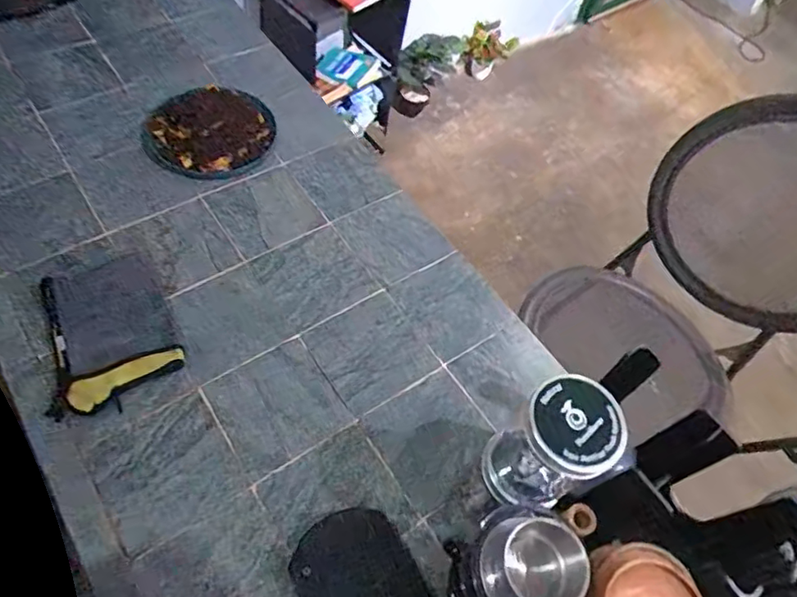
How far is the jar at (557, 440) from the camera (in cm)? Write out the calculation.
Opposite edges: (483, 480), (621, 406)
Physical size ≈ 15.4 cm
Apparent size = √((621 - 483)² + (480 - 406)²) = 157 px
Focal length ≈ 570 px
Distance = focal length · physical size / apparent size = 570 · 15.4 / 157 = 55.9 cm
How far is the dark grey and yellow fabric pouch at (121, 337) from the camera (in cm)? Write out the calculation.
Opposite edges: (120, 257), (120, 411)
Physical size ≈ 20.4 cm
Apparent size = 411 - 257 = 154 px
Distance = focal length · physical size / apparent size = 570 · 20.4 / 154 = 75.5 cm
